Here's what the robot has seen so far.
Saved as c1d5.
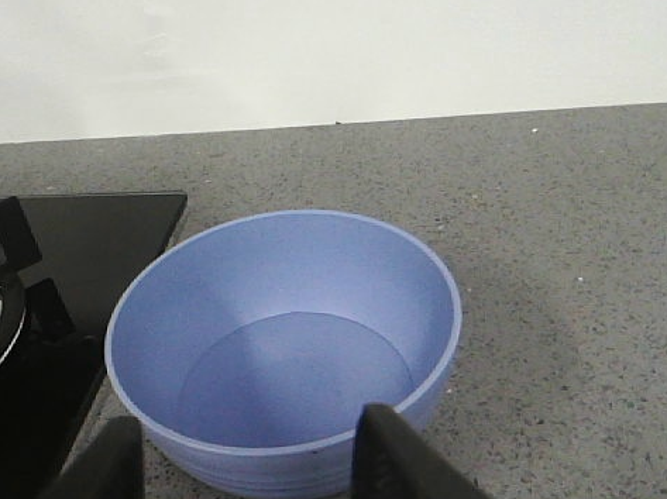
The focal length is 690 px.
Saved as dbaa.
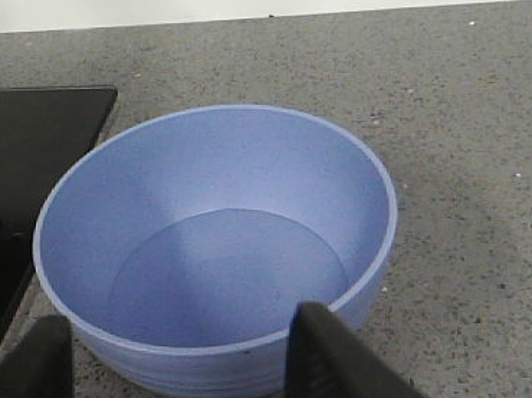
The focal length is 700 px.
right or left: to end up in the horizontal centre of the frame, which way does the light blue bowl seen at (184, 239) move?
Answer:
right
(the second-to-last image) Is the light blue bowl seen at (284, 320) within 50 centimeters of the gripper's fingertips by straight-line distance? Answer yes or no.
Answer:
yes
